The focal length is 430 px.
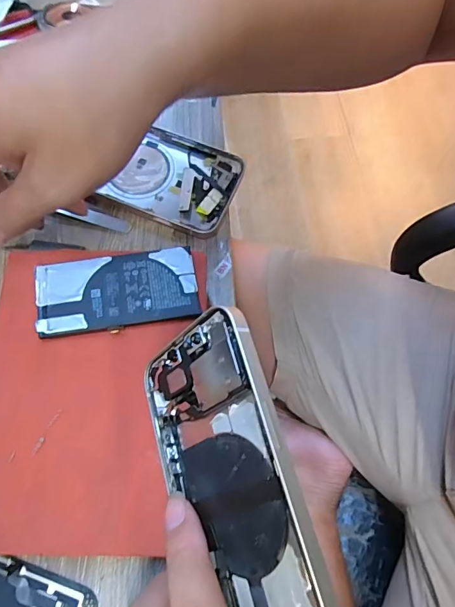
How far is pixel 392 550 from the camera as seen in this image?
1.547ft

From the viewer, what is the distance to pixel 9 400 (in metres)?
0.199

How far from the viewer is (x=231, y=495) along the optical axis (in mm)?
165

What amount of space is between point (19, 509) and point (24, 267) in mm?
131

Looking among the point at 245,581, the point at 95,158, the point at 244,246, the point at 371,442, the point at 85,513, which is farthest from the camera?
the point at 244,246

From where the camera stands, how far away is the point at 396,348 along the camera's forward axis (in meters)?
0.434

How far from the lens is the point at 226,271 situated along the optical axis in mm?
293

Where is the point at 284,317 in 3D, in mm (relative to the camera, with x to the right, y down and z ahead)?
(60, 18, 473)

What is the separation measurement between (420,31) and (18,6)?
32.8 centimetres

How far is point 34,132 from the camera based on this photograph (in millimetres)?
194

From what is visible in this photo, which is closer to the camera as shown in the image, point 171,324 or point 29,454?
point 29,454

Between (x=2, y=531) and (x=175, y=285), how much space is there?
146 millimetres

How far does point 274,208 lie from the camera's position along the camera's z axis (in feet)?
4.049

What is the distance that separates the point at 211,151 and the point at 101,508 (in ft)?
0.832

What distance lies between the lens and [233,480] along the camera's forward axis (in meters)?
0.164

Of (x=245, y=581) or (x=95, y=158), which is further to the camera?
(x=95, y=158)

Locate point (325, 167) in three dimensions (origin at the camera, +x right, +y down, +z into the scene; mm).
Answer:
(258, -361, 1241)

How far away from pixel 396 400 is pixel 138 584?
11.94 inches

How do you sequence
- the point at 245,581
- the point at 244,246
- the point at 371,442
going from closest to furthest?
the point at 245,581
the point at 371,442
the point at 244,246

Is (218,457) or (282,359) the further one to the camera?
(282,359)

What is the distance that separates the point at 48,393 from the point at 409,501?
359 mm

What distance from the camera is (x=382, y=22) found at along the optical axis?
0.303 m

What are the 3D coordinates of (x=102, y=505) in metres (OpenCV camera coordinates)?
(-0.058, 0.094, 0.185)
